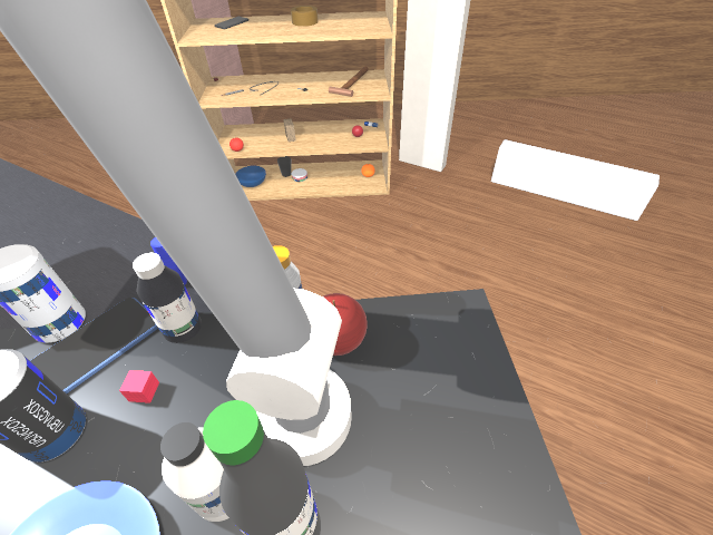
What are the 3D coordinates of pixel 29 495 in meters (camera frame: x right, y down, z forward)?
(-0.331, 0.230, 0.421)

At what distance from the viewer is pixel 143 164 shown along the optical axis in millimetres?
209

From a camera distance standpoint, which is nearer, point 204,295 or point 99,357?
point 204,295

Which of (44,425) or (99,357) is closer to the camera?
(44,425)

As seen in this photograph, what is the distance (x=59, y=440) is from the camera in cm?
43.4

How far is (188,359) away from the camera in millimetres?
527

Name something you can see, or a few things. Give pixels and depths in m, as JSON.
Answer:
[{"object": "block", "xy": [139, 386], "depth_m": 0.474}, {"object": "bottle", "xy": [193, 470], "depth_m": 0.333}, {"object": "can", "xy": [37, 295], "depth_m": 0.497}, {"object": "phone", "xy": [96, 344], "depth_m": 0.536}]

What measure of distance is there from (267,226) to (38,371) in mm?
1634

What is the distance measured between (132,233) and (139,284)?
0.870 feet

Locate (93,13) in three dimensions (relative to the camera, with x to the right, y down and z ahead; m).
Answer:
(-0.107, -0.103, 0.169)

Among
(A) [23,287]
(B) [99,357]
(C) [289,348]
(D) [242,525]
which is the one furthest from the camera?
(B) [99,357]

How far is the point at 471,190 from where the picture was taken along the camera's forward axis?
217.7 cm

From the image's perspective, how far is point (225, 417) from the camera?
0.233 meters

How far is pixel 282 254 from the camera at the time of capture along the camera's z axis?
0.483 meters

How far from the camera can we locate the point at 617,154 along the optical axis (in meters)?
2.379

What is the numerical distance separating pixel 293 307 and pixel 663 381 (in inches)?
61.92

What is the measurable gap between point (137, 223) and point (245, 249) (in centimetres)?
55.2

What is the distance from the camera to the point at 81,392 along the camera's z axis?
0.499 meters
